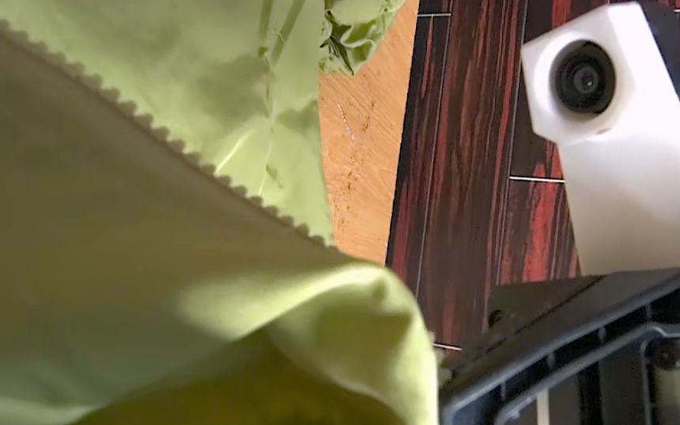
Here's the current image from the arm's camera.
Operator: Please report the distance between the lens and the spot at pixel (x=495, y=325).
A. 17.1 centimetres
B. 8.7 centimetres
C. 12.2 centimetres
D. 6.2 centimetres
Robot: C
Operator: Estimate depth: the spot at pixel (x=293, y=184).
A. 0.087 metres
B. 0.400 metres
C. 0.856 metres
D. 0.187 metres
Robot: B
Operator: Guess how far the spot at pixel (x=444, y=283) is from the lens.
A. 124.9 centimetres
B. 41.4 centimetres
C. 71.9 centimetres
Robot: C
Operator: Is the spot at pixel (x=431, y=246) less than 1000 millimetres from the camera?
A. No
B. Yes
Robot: B
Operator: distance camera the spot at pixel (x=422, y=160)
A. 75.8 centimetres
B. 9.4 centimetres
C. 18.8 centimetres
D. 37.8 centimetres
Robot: A
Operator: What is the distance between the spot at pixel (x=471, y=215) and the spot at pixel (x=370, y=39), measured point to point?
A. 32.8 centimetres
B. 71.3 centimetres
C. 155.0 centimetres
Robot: A
